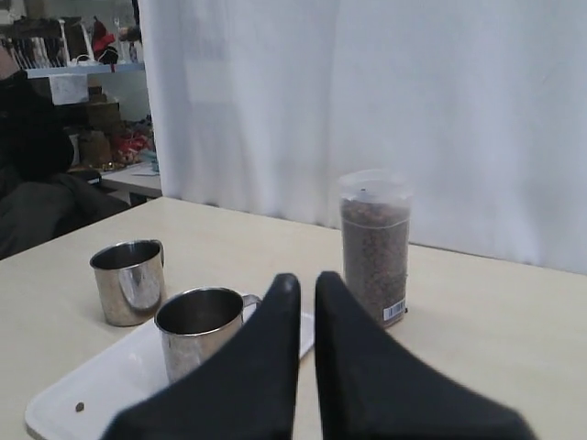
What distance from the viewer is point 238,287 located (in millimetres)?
632

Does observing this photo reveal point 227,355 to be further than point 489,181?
No

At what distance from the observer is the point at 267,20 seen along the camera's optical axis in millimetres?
742

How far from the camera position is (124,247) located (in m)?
0.57

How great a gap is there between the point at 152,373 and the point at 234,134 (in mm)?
501

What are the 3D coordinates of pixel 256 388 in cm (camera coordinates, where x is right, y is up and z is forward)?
(-0.5, -2.6, 6.3)

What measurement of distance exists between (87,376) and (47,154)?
0.75 m

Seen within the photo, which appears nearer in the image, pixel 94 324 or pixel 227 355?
pixel 227 355

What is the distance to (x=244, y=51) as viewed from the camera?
785 mm

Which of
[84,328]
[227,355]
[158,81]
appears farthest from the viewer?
[158,81]

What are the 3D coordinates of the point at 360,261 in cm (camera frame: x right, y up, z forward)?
(7.4, -6.3, 48.7)

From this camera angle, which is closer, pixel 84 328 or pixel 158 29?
pixel 84 328

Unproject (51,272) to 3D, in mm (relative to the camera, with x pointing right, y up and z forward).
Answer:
(-373, -108, 708)

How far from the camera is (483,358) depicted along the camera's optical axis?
1.524 ft

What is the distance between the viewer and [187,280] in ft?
2.16

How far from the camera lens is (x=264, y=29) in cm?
75.0

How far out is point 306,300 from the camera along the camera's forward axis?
587 millimetres

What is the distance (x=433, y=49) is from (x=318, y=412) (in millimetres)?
480

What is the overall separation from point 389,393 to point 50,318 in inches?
24.59

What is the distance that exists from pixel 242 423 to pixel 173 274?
656 millimetres

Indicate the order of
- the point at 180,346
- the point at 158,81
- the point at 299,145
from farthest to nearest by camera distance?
the point at 158,81, the point at 299,145, the point at 180,346

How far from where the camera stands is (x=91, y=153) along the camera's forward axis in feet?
8.21

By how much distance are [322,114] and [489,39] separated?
267 mm
